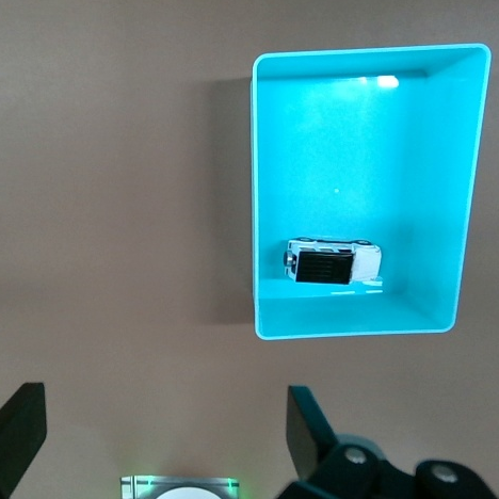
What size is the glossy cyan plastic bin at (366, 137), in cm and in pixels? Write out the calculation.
Physical span ~ 31.7 cm
Opposite edges: (370, 49), (373, 334)
Span in the image = sqrt((373 - 370)**2 + (334 - 49)**2) = 285 px
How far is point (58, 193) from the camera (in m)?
0.556
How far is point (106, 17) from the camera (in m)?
0.500
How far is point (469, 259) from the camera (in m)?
0.573
